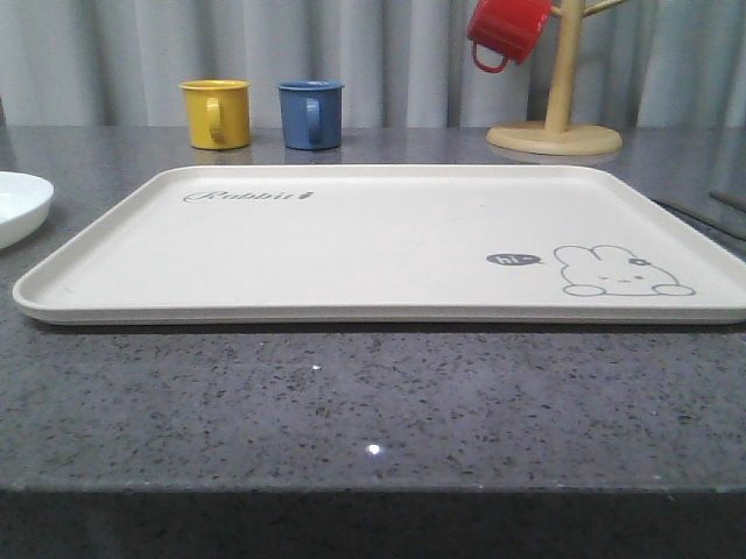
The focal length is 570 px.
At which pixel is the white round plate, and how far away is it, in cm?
(25, 199), 45.0 cm
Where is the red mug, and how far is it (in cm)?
(513, 28), 60.5 cm
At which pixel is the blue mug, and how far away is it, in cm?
(311, 110), 60.4 cm
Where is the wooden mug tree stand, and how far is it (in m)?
(557, 136), 0.663 m
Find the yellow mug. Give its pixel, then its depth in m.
(217, 111), 0.605 m
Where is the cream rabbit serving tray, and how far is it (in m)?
(659, 263), 0.343 m
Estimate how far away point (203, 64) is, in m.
0.77
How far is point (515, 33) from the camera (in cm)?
60.6
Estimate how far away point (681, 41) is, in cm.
73.6
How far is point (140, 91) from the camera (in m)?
0.82
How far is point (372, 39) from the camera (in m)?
0.73
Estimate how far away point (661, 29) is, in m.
0.72
